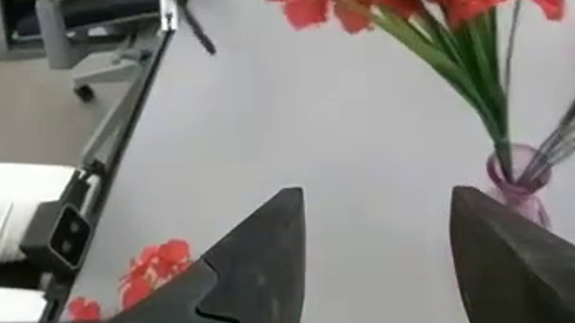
How far to the side of the end effector does the purple vase at (514, 192) lie? Answer in a sentence.
Answer:
Laterally, the purple vase at (514, 192) lies away from the gripper tips by 4.3 inches right.
how far is the purple vase at (514, 192) in front of gripper along the direction its pointing
Answer in a sentence.
Answer:
The approach depth from the fingertips to the purple vase at (514, 192) is about 8.3 inches.
